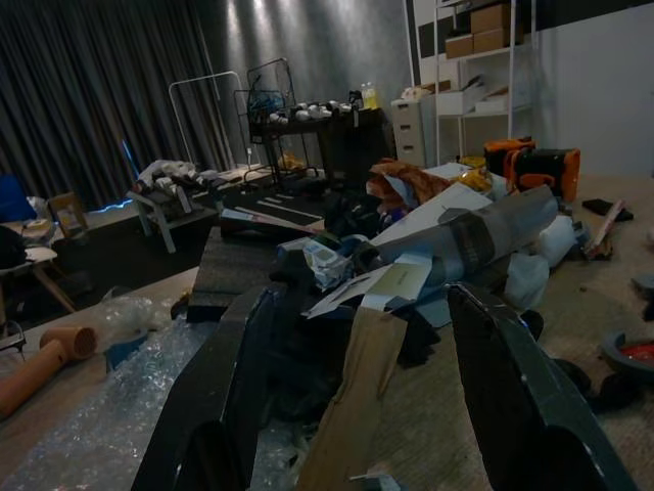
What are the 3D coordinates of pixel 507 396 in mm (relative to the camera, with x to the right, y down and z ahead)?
(33, 29, 77)

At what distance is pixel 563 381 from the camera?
7.2 centimetres

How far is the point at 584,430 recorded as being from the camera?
2.51 inches

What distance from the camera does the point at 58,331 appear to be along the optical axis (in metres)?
0.483

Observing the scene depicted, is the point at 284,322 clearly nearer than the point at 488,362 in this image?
No

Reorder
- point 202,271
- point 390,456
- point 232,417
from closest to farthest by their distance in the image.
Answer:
point 232,417
point 390,456
point 202,271

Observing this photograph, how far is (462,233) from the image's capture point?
1.536 feet

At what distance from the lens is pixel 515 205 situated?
0.459m

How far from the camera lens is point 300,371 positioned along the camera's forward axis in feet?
1.061

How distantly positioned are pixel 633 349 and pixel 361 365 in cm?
22.5

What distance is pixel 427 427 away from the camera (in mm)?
304

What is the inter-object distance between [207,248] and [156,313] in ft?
0.389

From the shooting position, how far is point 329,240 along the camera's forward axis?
54.2 cm

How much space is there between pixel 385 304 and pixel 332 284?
0.115 metres

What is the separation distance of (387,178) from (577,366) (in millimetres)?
376

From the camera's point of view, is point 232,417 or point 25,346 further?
point 25,346

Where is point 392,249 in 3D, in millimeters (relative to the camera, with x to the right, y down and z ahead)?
(73, 11, 495)
